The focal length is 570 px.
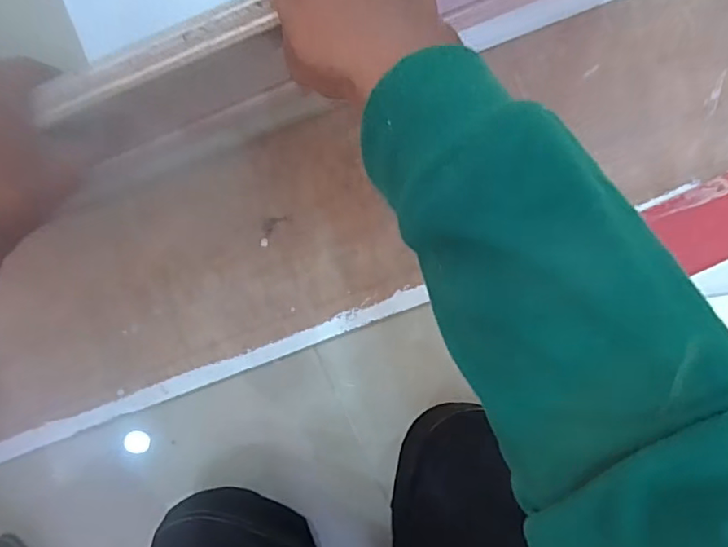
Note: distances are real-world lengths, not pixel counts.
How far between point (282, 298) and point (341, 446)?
171 millimetres

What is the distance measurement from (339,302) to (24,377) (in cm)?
33.1

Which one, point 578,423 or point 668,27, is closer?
point 578,423

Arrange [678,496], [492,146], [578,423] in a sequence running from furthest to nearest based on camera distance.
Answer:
[492,146], [578,423], [678,496]

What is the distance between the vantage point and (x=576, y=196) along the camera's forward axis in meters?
0.20

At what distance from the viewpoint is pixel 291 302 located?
1.919 ft

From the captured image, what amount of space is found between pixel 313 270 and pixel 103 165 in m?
0.22

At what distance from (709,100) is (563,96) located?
0.14 metres

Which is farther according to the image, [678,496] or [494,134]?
[494,134]

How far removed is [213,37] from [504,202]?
21.4cm

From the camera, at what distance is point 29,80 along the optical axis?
330 millimetres

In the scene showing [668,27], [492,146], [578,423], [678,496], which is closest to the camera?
[678,496]

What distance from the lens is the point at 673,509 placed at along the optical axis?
0.482 feet

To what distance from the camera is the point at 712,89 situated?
553mm

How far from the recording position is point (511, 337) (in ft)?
0.67

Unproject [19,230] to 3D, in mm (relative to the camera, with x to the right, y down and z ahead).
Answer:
(-191, -22, 331)

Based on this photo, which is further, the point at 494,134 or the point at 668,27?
the point at 668,27

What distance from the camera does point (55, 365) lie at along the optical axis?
589mm

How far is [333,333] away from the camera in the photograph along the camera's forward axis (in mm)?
584

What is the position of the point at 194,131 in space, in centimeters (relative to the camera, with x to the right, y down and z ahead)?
(-15.6, -12.8, 55.4)

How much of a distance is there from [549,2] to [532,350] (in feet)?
1.55

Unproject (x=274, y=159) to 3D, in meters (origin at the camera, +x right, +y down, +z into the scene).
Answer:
(-0.086, -0.107, 0.575)

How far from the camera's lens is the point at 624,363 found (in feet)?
0.59
